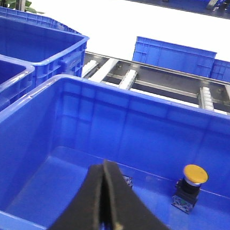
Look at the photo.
**Question:** Tell me the distance from the viewpoint to the box at 62,111. Answer in cm. Just the number.
**Answer:** 48.7

**Question:** How far is the point at 89,128 from where the picture was taken? Answer in cm. Just the number.
**Answer:** 49.2

**Question:** I want to know how far the single yellow button at 191,186 is from the camera. Answer in cm. Just the number.
**Answer:** 41.6

**Question:** What distance is there between the box at 62,111 and the single yellow button at 191,186? Answer in cm. Just the number.
**Answer:** 25.5

